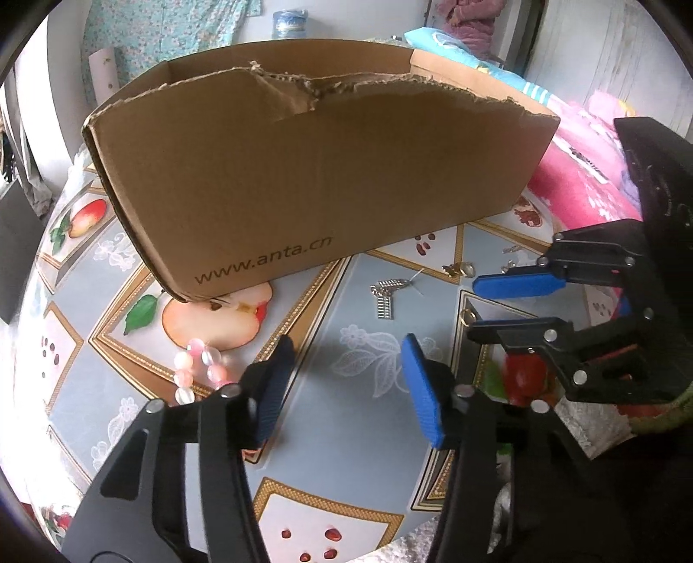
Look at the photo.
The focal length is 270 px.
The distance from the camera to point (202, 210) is 9.1 centimetres.
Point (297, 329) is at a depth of 13.9 centimetres.
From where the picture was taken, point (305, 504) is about 8.6 centimetres away.
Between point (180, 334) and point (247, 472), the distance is 8.2 centimetres.
